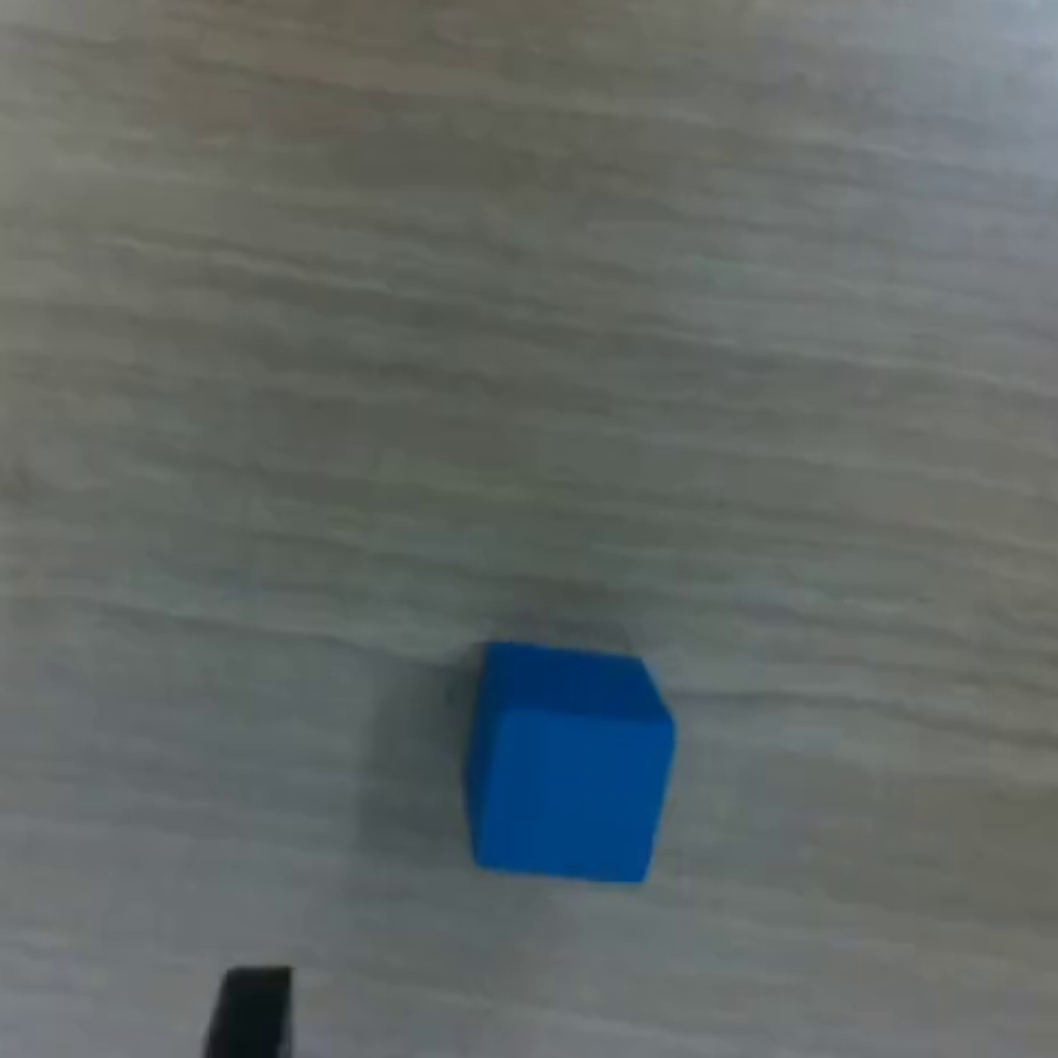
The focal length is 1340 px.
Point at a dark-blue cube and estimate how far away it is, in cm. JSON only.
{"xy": [571, 728], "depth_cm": 18.5}
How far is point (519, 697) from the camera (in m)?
0.190
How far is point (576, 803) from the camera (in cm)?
18.8
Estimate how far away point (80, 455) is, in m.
0.201
